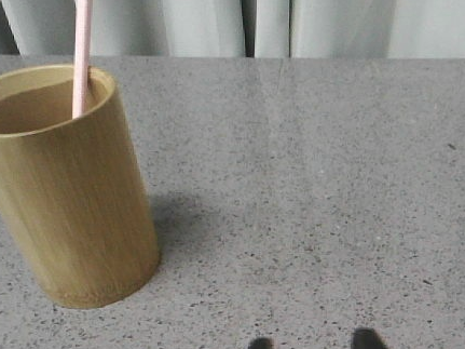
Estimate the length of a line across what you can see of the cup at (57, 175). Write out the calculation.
Actual size ≈ 14.7 cm
Edges: (29, 68), (92, 307)
Size in the image = sqrt((92 - 29)^2 + (307 - 68)^2) = 247 px
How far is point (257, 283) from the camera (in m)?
0.356
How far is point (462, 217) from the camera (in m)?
0.406
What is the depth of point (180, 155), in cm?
47.3
